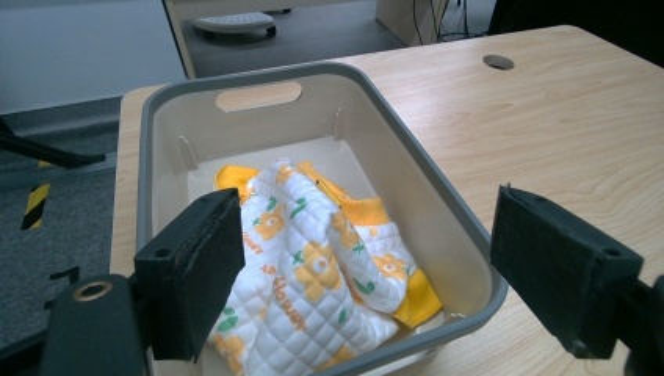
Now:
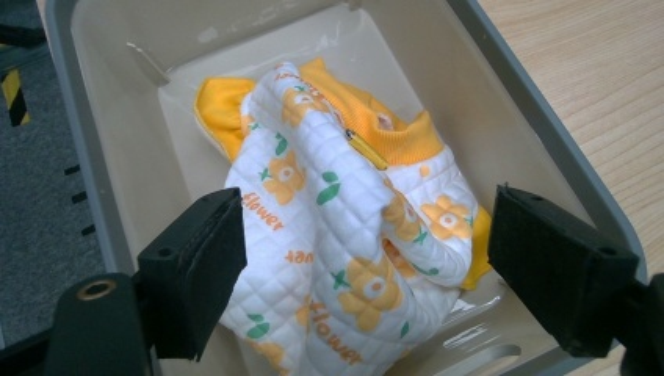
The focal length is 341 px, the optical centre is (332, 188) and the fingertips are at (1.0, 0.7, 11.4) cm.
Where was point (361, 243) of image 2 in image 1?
[315, 232]
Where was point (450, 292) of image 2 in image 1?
[388, 321]
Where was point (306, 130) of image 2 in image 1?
[290, 182]
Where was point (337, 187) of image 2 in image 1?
[304, 205]
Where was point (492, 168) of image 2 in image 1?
[428, 243]
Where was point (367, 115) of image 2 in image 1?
[336, 192]
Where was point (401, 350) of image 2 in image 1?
[339, 341]
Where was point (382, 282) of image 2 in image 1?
[326, 263]
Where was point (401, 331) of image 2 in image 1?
[339, 316]
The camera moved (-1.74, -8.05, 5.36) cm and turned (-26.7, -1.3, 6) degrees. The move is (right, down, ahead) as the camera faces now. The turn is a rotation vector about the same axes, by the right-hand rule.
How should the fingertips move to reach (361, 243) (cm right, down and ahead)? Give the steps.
Same point in image 1: (315, 232)
Lens distortion: small
With the camera's turn undone = (315, 232) rotated by (26.7, 1.3, -6) degrees = (318, 70)
Shift in y = 70 - 243 = -173 px
Pixels from centre = 70 - 188 = -118 px
Depth = (focal length * move down - pixels from centre * move ahead) / shift = (341 * (-8.05) - (-118) * 5.36) / (-173) = (-2745.05 - (-632.48)) / (-173) = -2112.57 / (-173) = 12.2 cm
Right of the camera = (x - centre x) * depth / focal length = (361 - 332) * 12.2 / 341 = 1.0 cm
Down from the camera = (y - centre y) * depth / focal length = (243 - 188) * 12.2 / 341 = 2.0 cm
Offset = (right, down, depth) - fingertips = (1.0, 2.0, 12.2) - (1.0, 0.7, 11.4) = (0.0, 1.3, 0.8) cm
If I closed now, would that point be between the fingertips? maybe
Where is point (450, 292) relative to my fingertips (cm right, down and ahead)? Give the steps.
Same point in image 1: (388, 321)
Lens distortion: small
With the camera's turn undone = (388, 321) rotated by (26.7, 1.3, -6) degrees = (397, 150)
Shift in y = 150 - 292 = -142 px
Pixels from centre = 150 - 188 = -38 px
Depth = (focal length * move down - pixels from centre * move ahead) / shift = (341 * (-8.05) - (-38) * 5.36) / (-142) = (-2745.05 - (-203.68)) / (-142) = -2541.37 / (-142) = 17.9 cm
Right of the camera = (x - centre x) * depth / focal length = (450 - 332) * 17.9 / 341 = 6.2 cm
Down from the camera = (y - centre y) * depth / focal length = (292 - 188) * 17.9 / 341 = 5.5 cm
Offset = (right, down, depth) - fingertips = (6.2, 5.5, 17.9) - (1.0, 0.7, 11.4) = (5.2, 4.8, 6.5) cm
If I closed now, would that point be between the fingertips? no
